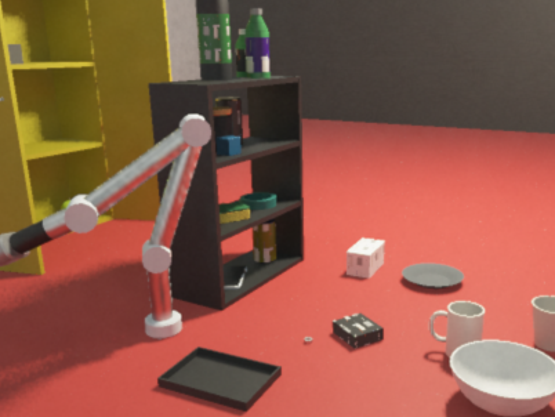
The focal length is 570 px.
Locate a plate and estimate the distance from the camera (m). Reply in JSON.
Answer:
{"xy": [432, 275], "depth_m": 1.517}

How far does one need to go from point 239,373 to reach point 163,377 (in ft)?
0.46

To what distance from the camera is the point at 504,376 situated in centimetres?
101.9

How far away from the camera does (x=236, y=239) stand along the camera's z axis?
187.9 centimetres

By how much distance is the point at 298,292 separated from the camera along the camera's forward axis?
4.777 ft

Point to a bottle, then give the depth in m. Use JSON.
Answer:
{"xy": [257, 46], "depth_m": 1.440}

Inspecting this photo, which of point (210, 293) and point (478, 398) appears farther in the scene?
point (210, 293)

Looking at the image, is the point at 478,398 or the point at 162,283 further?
the point at 162,283

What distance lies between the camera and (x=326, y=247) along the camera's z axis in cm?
177.2

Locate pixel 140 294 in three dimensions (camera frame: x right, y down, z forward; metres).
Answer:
(-0.350, 0.221, 1.478)

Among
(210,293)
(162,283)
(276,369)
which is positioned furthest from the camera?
(210,293)

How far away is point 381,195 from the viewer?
93.67 inches

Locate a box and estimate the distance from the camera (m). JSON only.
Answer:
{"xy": [358, 330], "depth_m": 1.183}

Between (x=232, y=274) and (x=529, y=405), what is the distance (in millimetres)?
852

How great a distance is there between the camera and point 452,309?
1.13 m

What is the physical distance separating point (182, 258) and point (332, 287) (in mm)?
387

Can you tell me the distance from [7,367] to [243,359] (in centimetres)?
46.8

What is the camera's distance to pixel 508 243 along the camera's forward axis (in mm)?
1752

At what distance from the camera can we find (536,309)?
1.12 metres

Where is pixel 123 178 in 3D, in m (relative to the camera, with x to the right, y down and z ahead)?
(-0.295, -0.057, 1.123)
